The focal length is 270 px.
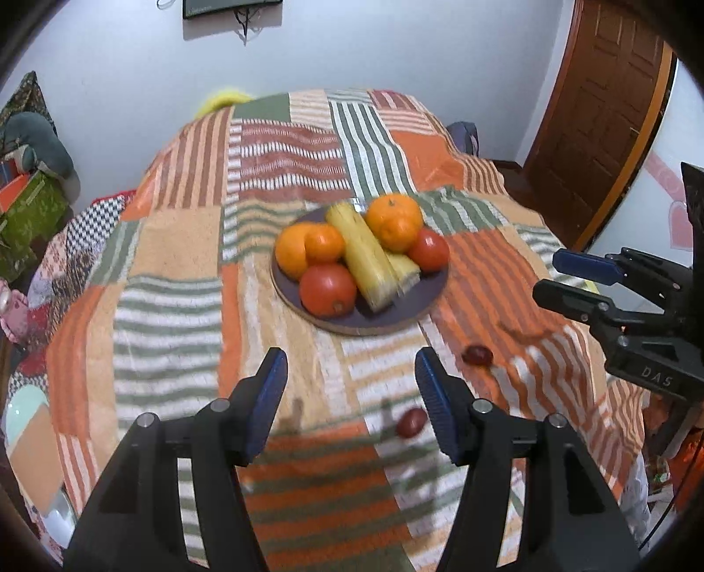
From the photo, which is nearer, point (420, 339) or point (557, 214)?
point (420, 339)

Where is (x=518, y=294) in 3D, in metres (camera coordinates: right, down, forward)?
(0.192, 0.012, 0.272)

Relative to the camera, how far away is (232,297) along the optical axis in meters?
0.262

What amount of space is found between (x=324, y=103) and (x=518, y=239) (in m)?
0.457

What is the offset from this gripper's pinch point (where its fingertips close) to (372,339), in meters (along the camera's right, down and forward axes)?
(0.018, 0.015, 0.109)

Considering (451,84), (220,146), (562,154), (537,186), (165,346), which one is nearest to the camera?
(165,346)

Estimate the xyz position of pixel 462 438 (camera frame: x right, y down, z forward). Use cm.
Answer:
(3.2, 4.5, 6.4)

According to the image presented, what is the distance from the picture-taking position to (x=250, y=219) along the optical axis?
0.310 metres

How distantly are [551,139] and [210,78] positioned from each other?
7.207ft

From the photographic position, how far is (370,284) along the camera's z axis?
22.0cm

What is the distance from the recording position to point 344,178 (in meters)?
0.408

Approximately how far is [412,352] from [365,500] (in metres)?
0.132

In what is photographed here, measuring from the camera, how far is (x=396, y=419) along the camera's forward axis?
18.9 centimetres

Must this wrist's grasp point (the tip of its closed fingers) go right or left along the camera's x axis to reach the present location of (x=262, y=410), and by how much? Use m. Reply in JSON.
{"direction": "left", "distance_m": 0.030}

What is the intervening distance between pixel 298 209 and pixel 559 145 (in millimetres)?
2098

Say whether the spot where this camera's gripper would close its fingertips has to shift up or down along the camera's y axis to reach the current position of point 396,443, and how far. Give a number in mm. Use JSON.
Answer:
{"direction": "down", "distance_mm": 84}

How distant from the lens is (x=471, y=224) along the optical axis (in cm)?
35.0

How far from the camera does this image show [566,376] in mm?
199

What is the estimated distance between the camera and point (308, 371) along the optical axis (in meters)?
0.216

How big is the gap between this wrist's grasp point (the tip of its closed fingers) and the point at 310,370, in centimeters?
10.0

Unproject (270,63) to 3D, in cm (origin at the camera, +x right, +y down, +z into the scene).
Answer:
(-35.1, -94.5, 83.0)

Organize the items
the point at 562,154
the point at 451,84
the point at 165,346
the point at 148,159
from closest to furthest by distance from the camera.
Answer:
the point at 165,346 < the point at 148,159 < the point at 451,84 < the point at 562,154

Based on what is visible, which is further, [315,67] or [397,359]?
[315,67]

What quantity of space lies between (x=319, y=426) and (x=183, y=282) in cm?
21.1

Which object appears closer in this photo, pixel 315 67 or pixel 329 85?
pixel 315 67

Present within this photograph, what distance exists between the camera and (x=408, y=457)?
0.168 metres

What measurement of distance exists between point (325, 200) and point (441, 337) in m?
0.250
